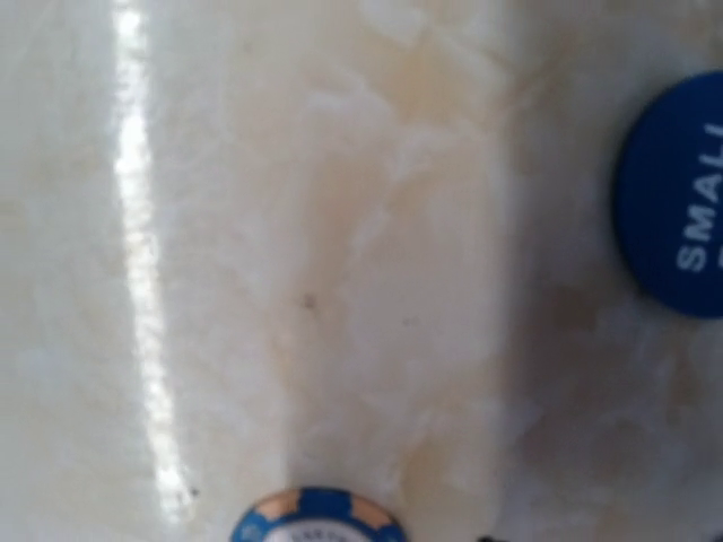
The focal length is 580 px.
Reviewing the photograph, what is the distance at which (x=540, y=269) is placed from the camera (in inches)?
4.12

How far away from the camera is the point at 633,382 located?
11.1cm

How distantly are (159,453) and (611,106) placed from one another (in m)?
0.111

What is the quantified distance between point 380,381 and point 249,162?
4.7cm

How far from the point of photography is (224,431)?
0.363ft

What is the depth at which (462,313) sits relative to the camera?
0.348ft

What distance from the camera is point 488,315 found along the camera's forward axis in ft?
0.349

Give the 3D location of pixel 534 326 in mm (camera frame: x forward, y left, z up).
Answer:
(107, -34, -11)

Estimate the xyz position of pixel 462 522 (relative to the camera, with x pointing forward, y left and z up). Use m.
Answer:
(0.117, -0.023, -0.054)

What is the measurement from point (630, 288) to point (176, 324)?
8.8 centimetres

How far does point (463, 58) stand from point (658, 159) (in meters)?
0.040

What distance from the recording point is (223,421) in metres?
0.110

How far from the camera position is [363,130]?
98 mm

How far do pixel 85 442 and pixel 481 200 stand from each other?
93 mm

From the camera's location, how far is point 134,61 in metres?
0.095

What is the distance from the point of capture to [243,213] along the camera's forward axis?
0.101m

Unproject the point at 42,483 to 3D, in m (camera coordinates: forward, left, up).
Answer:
(0.113, 0.069, -0.047)

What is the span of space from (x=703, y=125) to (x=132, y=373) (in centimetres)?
11.9
